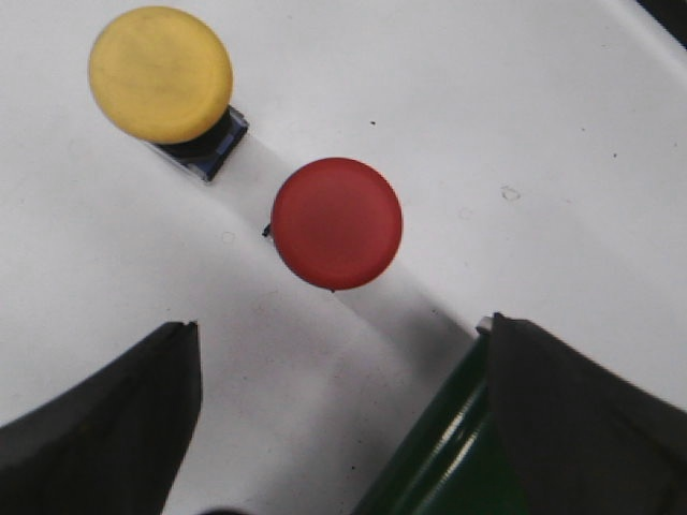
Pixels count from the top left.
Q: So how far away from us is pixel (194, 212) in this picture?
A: 21.8 centimetres.
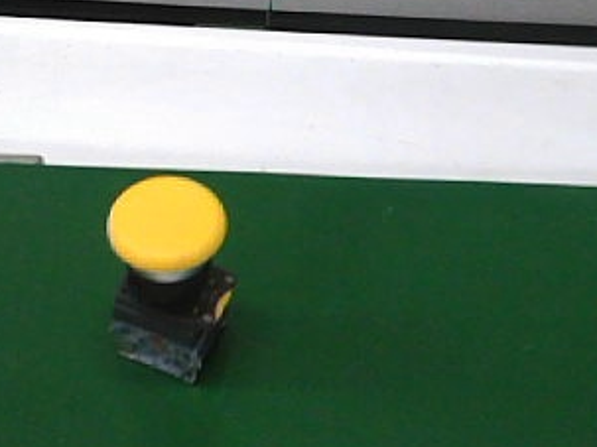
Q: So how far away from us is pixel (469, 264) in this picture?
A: 40.1 centimetres.
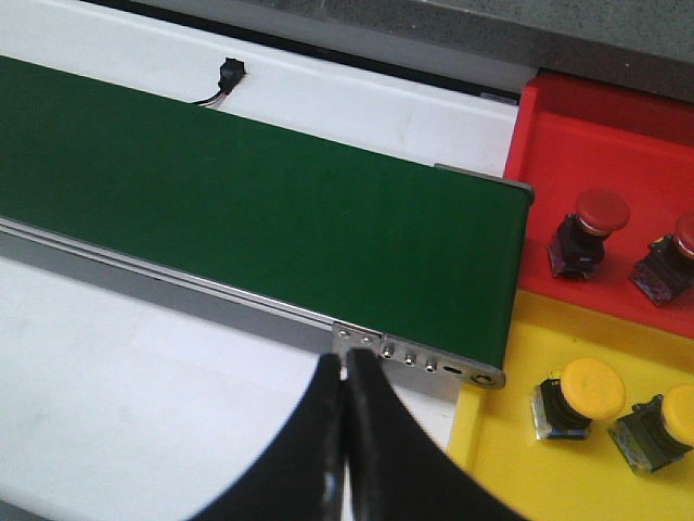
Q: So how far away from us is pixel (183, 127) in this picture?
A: 43.5 centimetres.
